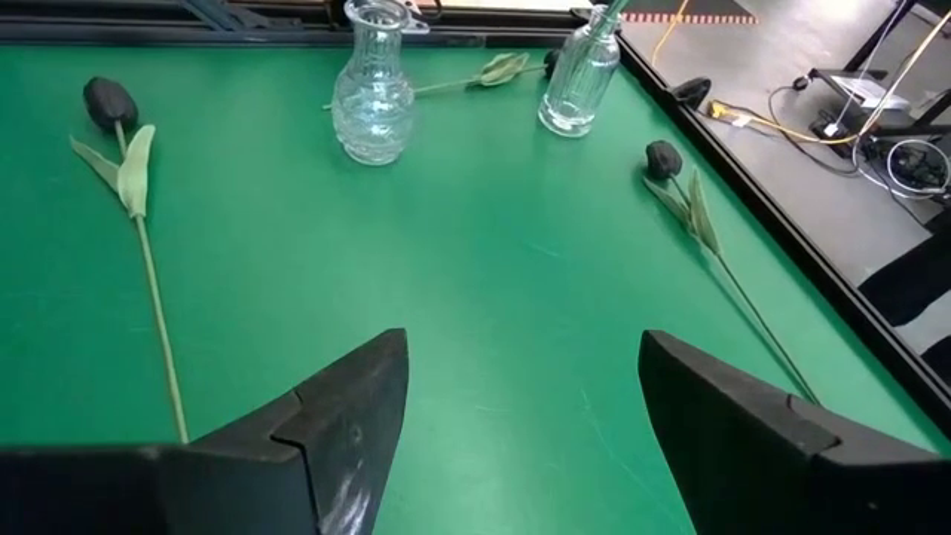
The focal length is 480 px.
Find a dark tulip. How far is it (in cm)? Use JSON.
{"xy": [110, 106], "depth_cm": 39.1}
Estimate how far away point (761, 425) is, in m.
0.066
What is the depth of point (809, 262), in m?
0.491
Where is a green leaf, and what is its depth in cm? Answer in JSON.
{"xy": [134, 170], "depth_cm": 37.1}
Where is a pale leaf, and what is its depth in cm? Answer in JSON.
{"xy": [664, 198], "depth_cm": 50.8}
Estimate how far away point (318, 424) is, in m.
0.064
